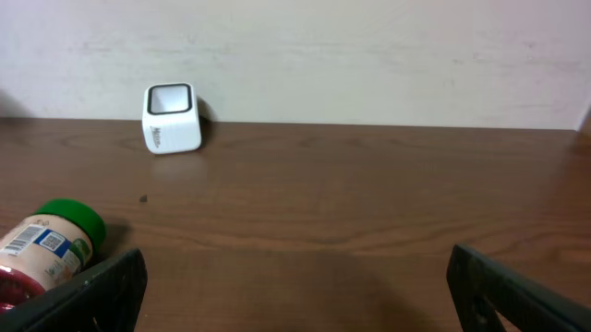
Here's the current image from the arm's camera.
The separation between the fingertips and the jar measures 24.9 cm.
